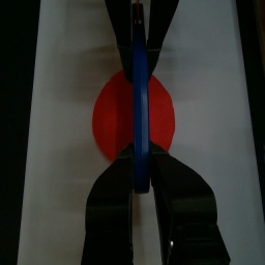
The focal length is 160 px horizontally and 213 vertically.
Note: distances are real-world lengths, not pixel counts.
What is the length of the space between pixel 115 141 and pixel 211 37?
15.9 cm

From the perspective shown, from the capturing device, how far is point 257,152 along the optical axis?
17.8 cm

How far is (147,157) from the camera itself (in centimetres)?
12.1

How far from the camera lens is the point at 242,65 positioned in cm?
19.9

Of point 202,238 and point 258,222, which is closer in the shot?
point 202,238

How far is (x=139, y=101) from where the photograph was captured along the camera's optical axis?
0.421ft

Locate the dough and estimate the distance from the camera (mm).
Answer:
(113, 118), 176 mm

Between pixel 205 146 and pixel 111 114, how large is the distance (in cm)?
10.8

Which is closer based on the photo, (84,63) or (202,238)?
(202,238)

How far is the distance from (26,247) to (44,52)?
173 millimetres

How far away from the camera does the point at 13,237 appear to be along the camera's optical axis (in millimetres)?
167

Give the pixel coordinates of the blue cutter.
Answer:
(141, 114)

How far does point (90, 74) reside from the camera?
0.661 ft

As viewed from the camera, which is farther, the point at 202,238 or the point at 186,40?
the point at 186,40

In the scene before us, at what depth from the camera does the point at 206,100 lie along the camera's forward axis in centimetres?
19.1

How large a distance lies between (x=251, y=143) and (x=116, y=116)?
0.15 meters

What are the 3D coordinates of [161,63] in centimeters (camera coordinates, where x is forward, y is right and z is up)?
(20.2, 3.6, 6.3)

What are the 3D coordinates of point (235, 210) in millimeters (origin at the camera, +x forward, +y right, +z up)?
(168, 107, -62)

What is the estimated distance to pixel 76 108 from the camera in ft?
0.63
